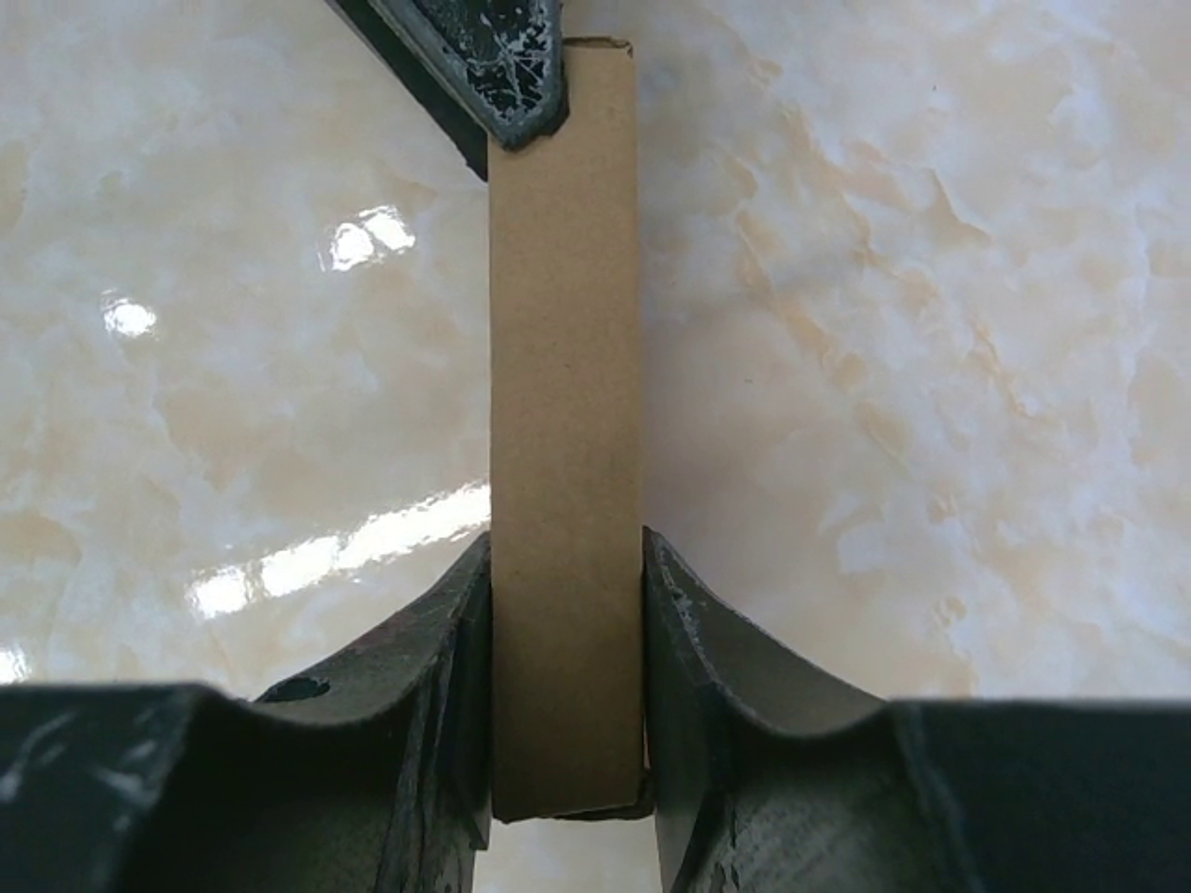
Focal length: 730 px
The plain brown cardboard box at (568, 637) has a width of 1 inch.
